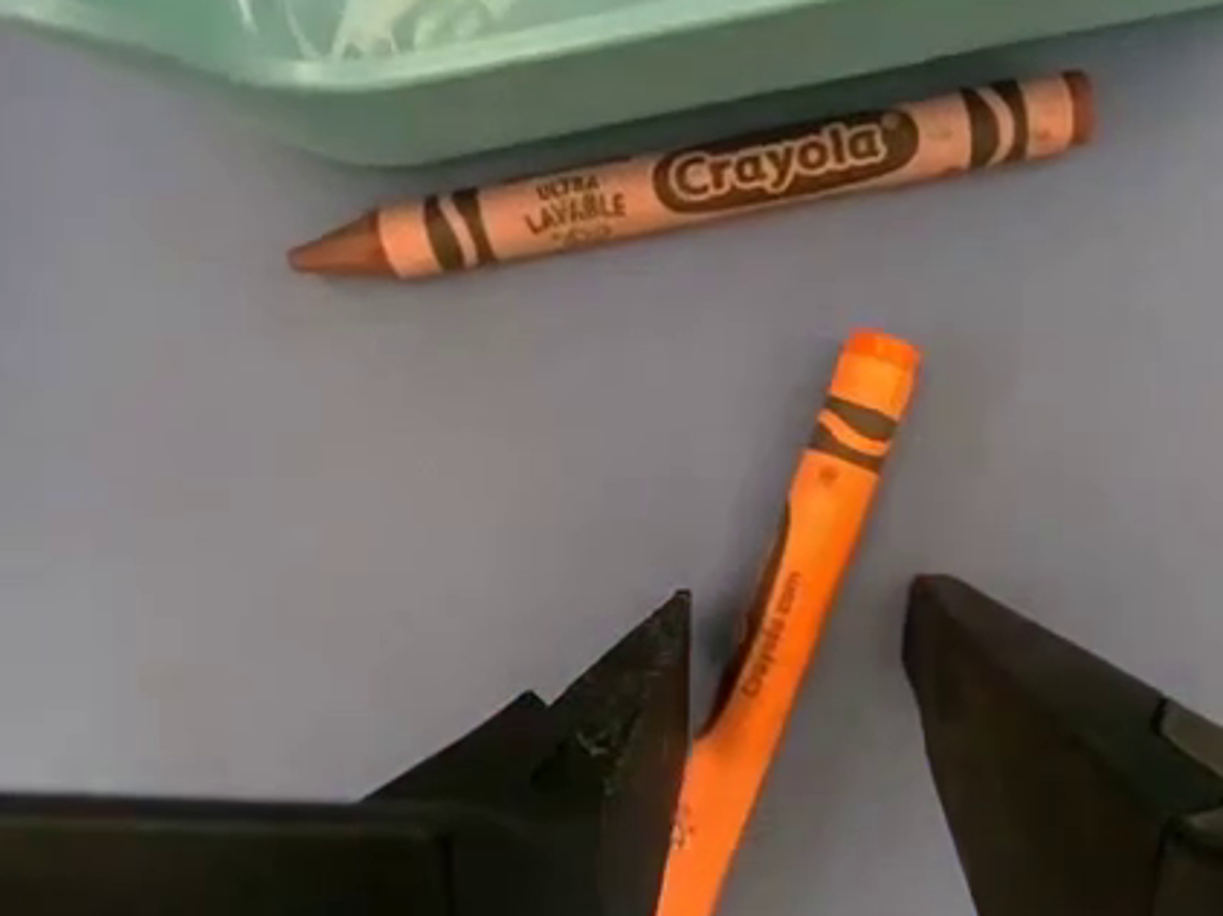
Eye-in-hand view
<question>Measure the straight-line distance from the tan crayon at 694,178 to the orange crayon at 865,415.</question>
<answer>3.1 centimeters</answer>
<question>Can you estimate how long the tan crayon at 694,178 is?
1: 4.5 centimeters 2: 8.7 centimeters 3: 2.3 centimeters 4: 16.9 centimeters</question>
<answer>2</answer>
